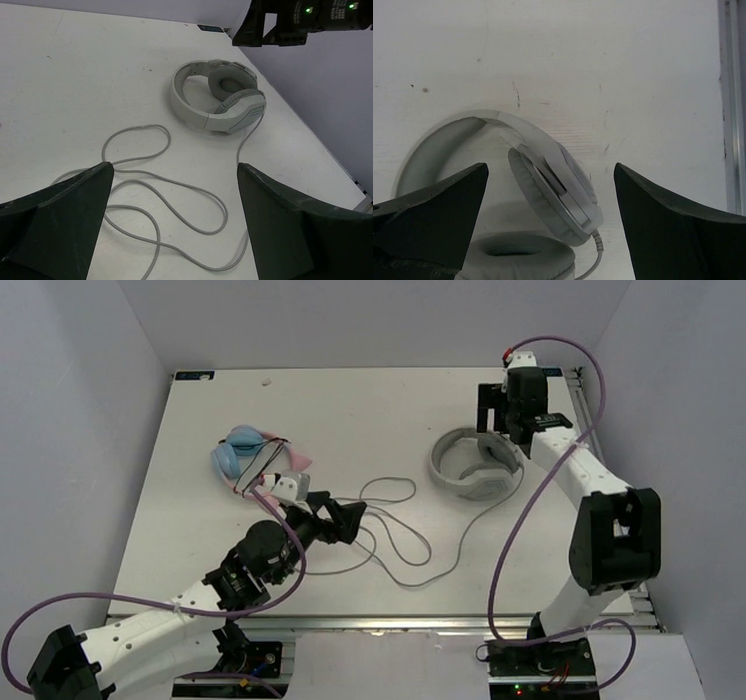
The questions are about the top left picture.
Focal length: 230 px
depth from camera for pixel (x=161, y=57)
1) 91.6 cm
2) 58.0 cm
2)
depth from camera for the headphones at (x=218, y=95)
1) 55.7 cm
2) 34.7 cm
1)
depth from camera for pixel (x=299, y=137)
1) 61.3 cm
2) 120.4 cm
1)
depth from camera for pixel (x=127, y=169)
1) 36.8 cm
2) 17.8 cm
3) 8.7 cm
1)
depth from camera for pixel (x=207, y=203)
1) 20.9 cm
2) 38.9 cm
2)
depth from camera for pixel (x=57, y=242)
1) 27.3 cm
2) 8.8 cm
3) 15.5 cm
2)
